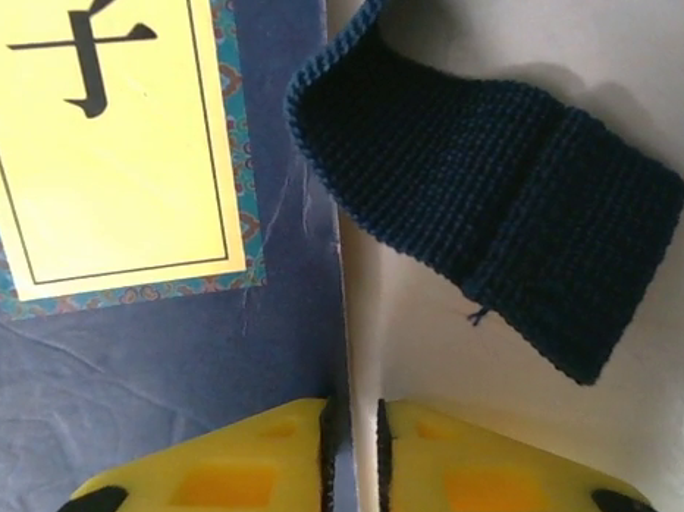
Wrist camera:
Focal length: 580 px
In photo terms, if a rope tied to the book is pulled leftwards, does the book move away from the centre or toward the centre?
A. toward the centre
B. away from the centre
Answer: B
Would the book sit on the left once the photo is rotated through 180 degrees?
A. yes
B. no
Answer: B
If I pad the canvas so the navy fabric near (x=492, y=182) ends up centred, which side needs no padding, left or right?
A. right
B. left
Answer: B
